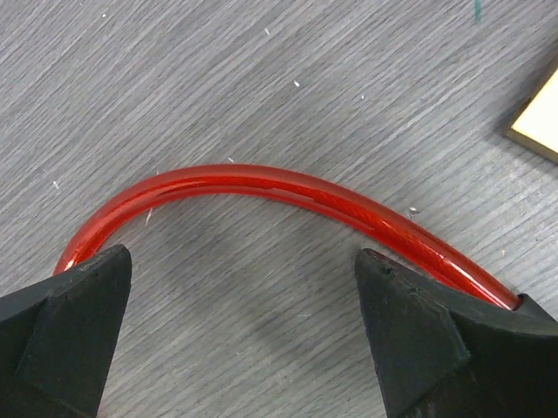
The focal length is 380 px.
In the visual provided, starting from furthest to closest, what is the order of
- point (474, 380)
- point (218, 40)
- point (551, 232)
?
1. point (218, 40)
2. point (551, 232)
3. point (474, 380)

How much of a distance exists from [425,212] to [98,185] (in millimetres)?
149

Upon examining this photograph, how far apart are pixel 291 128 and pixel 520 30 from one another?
0.299 ft

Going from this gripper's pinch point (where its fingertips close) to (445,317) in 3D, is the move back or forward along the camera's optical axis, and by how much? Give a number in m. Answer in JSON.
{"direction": "back", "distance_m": 0.063}

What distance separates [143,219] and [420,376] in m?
0.132

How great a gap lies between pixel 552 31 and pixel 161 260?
18.0 cm

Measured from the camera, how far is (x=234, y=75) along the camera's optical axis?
16.7 centimetres

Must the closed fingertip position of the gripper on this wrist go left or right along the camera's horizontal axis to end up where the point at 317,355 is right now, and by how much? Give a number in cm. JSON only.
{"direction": "right", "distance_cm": 3.0}

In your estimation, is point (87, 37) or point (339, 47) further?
point (87, 37)

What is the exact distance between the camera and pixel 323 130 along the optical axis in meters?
0.159

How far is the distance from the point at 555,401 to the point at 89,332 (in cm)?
10.7

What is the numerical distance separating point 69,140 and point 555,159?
208mm

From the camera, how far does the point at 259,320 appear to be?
0.536 feet

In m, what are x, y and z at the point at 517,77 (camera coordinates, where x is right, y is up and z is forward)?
(0.088, 0.049, 0.146)

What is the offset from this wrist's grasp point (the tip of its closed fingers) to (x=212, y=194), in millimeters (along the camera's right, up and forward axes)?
(-16, 25, 20)

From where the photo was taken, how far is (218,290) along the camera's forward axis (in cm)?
16.7

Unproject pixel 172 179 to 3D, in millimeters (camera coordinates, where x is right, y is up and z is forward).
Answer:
(-48, 13, 165)

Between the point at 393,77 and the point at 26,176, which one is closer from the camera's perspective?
the point at 393,77

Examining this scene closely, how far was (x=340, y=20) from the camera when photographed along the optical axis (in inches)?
6.25

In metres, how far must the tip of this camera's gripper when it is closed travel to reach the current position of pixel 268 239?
0.018

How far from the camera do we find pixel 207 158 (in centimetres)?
16.9

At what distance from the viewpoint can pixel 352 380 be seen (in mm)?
156

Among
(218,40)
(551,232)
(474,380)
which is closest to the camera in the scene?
(474,380)

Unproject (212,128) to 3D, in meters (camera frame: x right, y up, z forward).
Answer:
(-0.030, 0.036, 0.169)

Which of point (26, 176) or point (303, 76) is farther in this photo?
point (26, 176)

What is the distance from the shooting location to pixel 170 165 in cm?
17.2

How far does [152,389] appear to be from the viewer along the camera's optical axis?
0.173m
